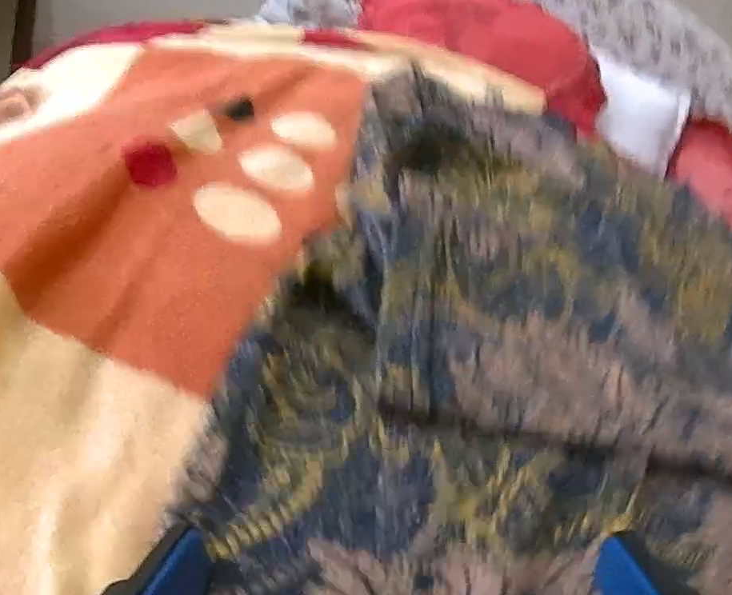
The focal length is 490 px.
Between the spot at pixel (182, 211) and the spot at pixel (540, 251), the one that lies farther from the camera is the spot at pixel (540, 251).
Of the spot at pixel (26, 495) and the spot at pixel (659, 137), the one in front from the camera's view is the spot at pixel (26, 495).
The spot at pixel (515, 17) and the spot at pixel (540, 251) are 62.7 centimeters apart.
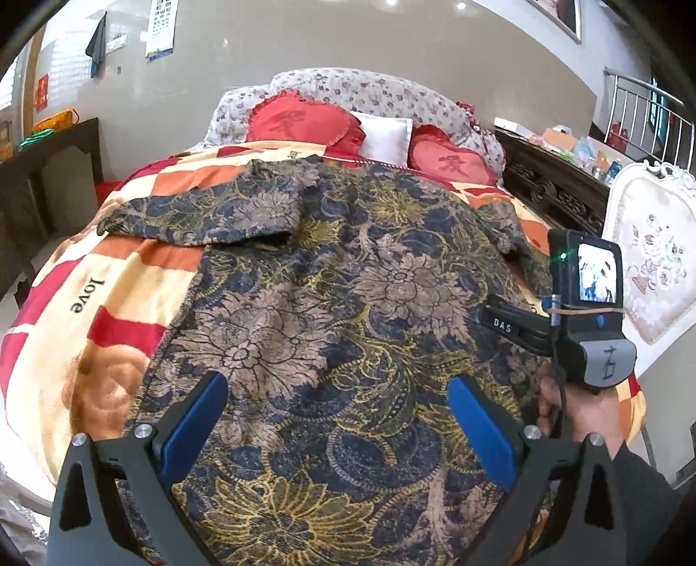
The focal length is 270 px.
Between the spot at pixel (353, 210) and the spot at pixel (533, 205), the one that lies farther from the camera is the spot at pixel (533, 205).
Of the spot at pixel (486, 211) and the spot at pixel (442, 368), the one in front from the camera's view is the spot at pixel (442, 368).
The spot at pixel (533, 205) and the spot at pixel (223, 362) are 145.9 centimeters apart.
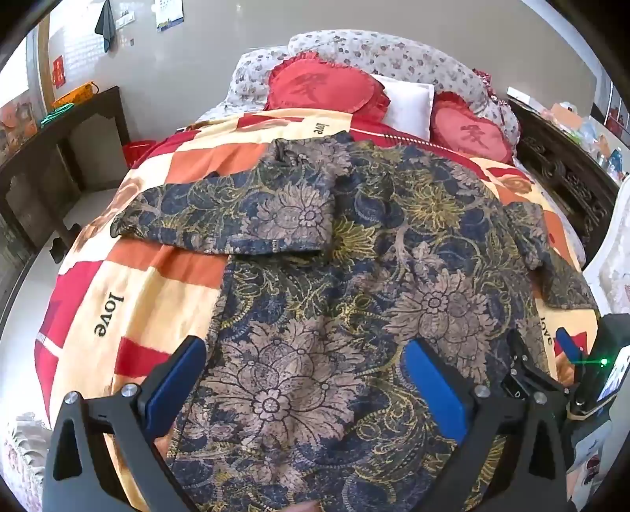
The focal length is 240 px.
Between the spot at pixel (345, 333) and the spot at pixel (481, 171), the one that lies farther from the camera is the spot at pixel (481, 171).
Of the spot at pixel (410, 236) and the spot at pixel (235, 66), the one in front from the camera's view is the spot at pixel (410, 236).
The spot at pixel (410, 236) and the spot at pixel (200, 122) are 56.5 centimeters apart.
